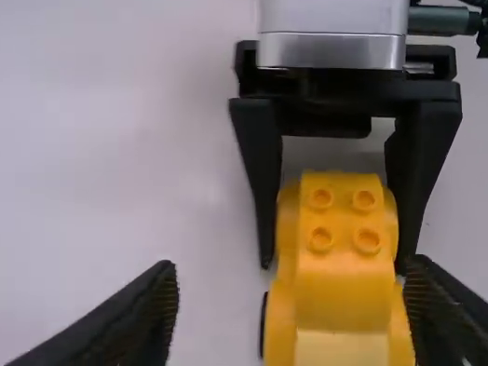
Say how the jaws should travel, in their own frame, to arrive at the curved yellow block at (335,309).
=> 1.4 centimetres to the right / 2.8 centimetres down / 1.4 centimetres forward
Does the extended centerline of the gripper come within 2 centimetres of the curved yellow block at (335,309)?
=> no
